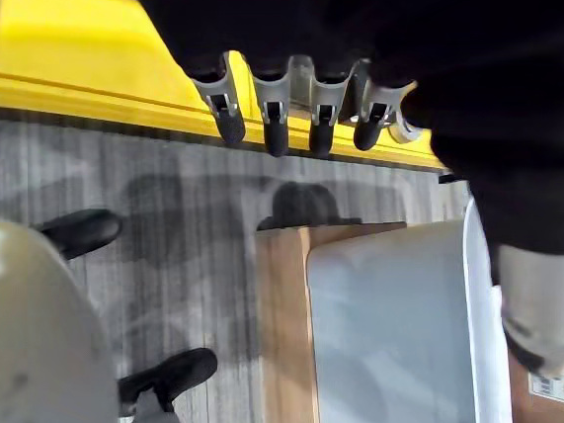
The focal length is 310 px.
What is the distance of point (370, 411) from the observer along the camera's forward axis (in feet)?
1.36

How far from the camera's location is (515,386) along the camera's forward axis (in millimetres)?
280

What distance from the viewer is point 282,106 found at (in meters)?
0.14

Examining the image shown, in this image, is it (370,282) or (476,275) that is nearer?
(476,275)

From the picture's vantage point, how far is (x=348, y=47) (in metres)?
0.07

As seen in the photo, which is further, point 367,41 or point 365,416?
point 365,416

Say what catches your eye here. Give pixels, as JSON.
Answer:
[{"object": "wooden board", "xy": [278, 336]}]

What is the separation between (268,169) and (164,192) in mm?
247

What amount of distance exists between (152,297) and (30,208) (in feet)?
0.85

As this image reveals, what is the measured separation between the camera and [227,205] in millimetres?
697

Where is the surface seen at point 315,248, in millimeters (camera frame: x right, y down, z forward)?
(56, 62, 514)

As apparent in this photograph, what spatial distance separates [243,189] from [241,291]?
0.23 meters

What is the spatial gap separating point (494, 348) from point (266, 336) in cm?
46.8

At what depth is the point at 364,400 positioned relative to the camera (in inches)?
16.65

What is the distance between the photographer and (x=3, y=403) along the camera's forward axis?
6.64 inches

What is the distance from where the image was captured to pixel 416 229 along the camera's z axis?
37.6 centimetres

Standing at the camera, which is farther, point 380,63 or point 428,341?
point 428,341

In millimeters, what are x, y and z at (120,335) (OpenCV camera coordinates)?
(-303, 233, 576)
